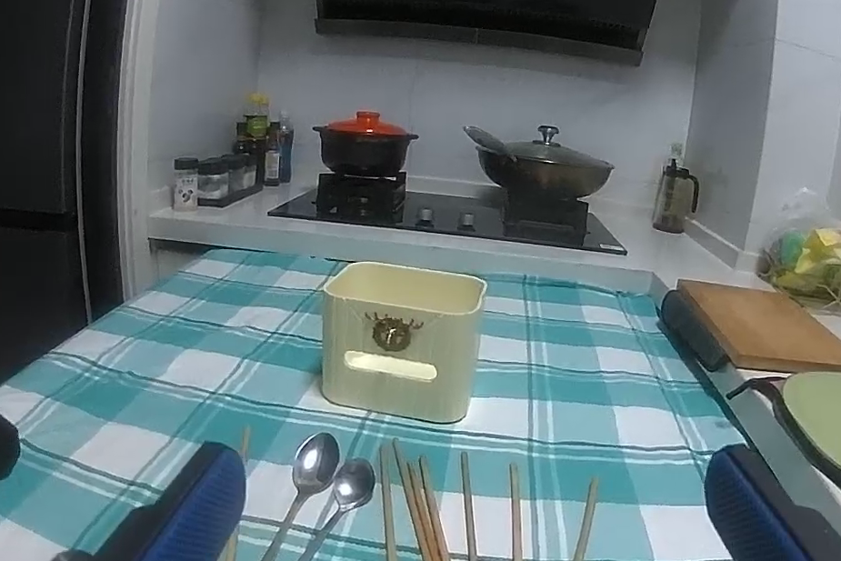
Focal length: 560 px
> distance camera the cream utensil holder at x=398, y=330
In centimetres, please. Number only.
54.0
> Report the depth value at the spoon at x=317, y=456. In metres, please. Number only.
0.453
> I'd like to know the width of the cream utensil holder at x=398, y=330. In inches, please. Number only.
6.3
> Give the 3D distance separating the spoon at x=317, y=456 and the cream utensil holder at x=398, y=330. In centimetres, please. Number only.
14.8
